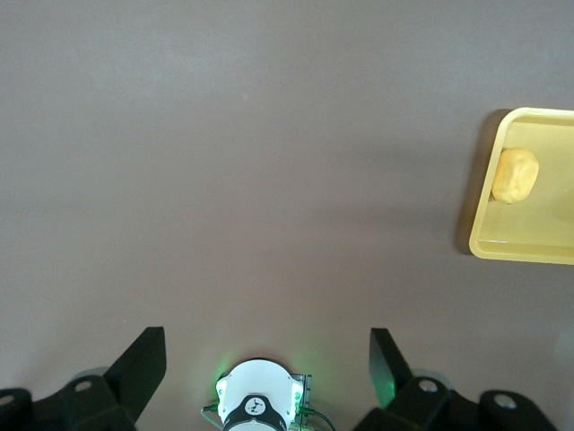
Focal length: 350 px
[request] What's the distance to the spot at pixel (268, 49) from the camera position in centimetres? Round it.
[reply] 54
[request] What depth does the camera see the spot at pixel (477, 326) at in centimetres? Round it.
[reply] 68
[request] Depth ordering question: the spot at pixel (47, 143) in front of the spot at pixel (37, 302) relative to the camera? Yes or no?
[reply] Yes
[request] From the camera, how far is the spot at pixel (541, 110) in centimetres? Round it.
[reply] 53
[request] is the spot at pixel (463, 243) closer than 40 centimetres to the camera
Yes or no?
[reply] No
[request] How far from the camera would you say the spot at pixel (552, 315) is in centimetres? Round it.
[reply] 66
